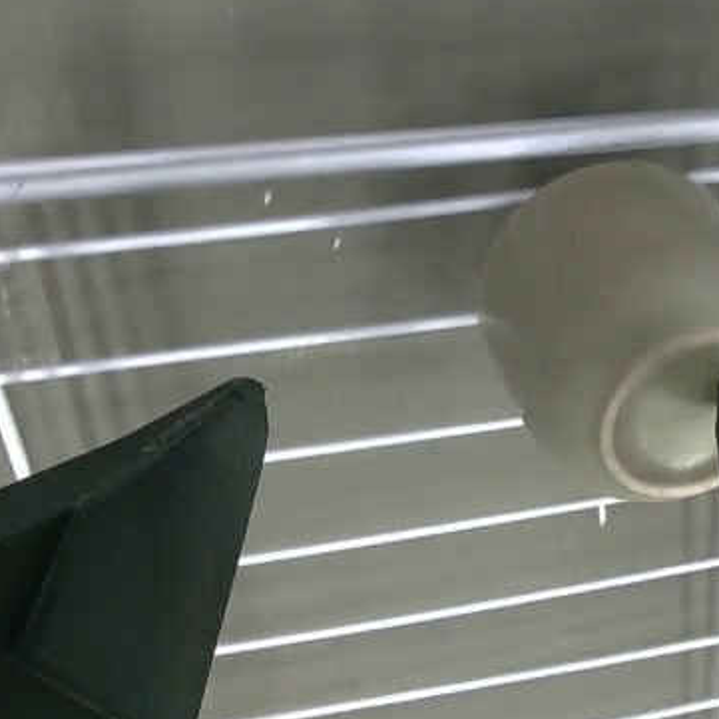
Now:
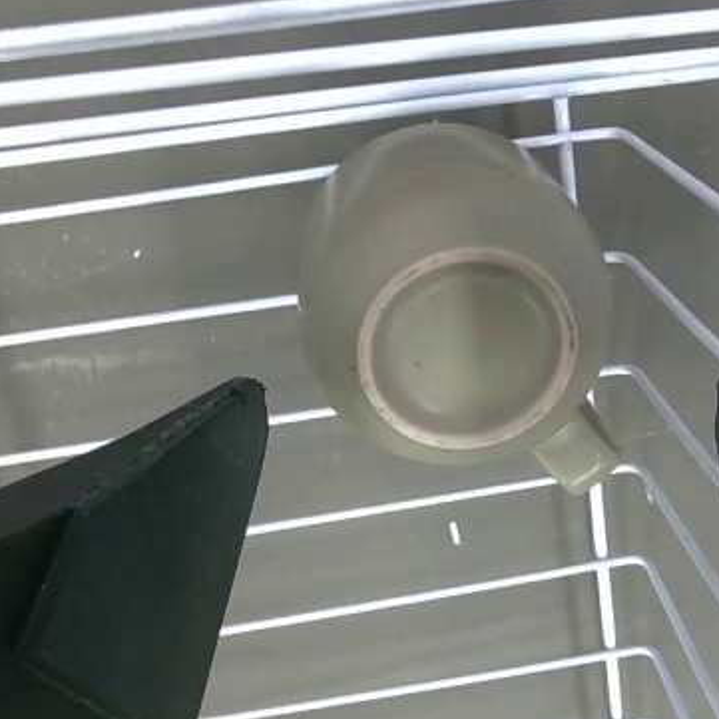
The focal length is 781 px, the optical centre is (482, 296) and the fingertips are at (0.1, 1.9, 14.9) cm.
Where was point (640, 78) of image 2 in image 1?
out of view
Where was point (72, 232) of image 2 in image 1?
[262, 250]
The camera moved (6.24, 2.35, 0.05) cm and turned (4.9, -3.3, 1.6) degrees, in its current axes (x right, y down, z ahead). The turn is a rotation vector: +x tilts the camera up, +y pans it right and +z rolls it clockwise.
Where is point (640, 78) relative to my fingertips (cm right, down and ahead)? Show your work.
Match in image 1: out of view, so can't triangulate
Depth by eye: about 21.2 cm
Right of the camera = (x - centre x) * depth / focal length = (640 - 482) * 21.2 / 781 = 4.3 cm
Down from the camera = (y - centre y) * depth / focal length = (78 - 296) * 21.2 / 781 = -5.9 cm
Offset = (right, down, depth) - fingertips = (4.3, -5.9, 21.2) - (0.1, 1.9, 14.9) = (4.2, -7.8, 6.3) cm
Between the fingers? no
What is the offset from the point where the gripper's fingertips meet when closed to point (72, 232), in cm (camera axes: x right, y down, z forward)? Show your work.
Match in image 1: (262, 250)
Lens distortion: small
With the camera's turn undone = (262, 250) rotated by (-4.9, 3.3, -1.6) degrees = (310, 322)
Shift in x = 310 - 72 = 238 px
Pixels from centre = 310 - 482 = -172 px
Depth = (focal length * move right - pixels from centre * move ahead) / shift = (781 * 6.24 - (-172) * 0.05) / 238 = (4873.44 - (-8.6)) / 238 = 4882.04 / 238 = 20.5 cm
Right of the camera = (x - centre x) * depth / focal length = (72 - 482) * 20.5 / 781 = -10.8 cm
Down from the camera = (y - centre y) * depth / focal length = (232 - 296) * 20.5 / 781 = -1.7 cm
Offset = (right, down, depth) - fingertips = (-10.8, -1.7, 20.5) - (0.1, 1.9, 14.9) = (-10.9, -3.6, 5.6) cm
Between the fingers? no
